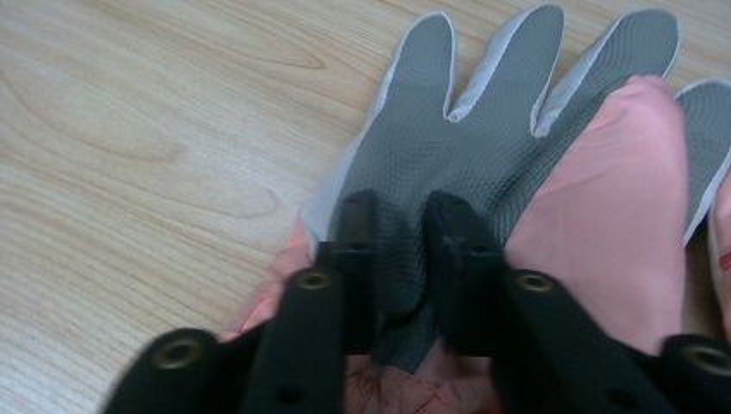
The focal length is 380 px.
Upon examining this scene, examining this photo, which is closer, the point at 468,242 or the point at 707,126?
the point at 468,242

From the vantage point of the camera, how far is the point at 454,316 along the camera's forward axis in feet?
0.250

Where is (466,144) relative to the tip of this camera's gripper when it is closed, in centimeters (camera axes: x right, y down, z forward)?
(1.9, -2.4, -0.9)

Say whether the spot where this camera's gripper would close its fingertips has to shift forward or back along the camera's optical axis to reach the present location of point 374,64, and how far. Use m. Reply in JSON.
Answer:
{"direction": "forward", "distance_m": 0.047}

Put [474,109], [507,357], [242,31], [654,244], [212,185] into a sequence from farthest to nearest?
[242,31]
[212,185]
[474,109]
[654,244]
[507,357]

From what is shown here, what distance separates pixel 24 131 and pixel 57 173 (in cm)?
2.3

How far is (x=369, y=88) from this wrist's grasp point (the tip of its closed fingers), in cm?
6.9

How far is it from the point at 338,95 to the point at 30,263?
0.392 feet

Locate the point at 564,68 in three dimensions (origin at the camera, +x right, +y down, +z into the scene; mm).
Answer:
(89, -61, 165)

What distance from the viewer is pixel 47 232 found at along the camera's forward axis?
4.82 inches

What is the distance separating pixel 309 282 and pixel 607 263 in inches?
2.76

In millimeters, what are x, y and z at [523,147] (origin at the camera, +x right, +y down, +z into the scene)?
(44, -16, 103)

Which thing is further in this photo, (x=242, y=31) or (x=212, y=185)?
(x=242, y=31)

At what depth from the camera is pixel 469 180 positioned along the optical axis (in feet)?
0.328

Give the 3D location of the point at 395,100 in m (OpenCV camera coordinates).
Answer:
(0.009, -0.031, 0.109)

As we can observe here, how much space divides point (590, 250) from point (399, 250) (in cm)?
4.6

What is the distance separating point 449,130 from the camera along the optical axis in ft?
0.345

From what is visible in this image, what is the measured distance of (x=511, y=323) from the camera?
0.065m

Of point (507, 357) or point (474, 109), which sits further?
point (474, 109)

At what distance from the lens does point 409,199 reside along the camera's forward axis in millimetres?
99

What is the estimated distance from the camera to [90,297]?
0.115 metres

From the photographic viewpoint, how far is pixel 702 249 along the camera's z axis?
130 millimetres

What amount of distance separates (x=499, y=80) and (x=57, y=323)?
0.153 m

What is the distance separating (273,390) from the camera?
0.153ft

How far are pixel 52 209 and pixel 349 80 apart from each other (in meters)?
0.116

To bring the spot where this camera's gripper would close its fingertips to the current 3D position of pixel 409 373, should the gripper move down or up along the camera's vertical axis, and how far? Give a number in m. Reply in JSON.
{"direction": "down", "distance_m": 0.032}

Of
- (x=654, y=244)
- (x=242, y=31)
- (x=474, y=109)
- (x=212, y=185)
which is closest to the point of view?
(x=654, y=244)
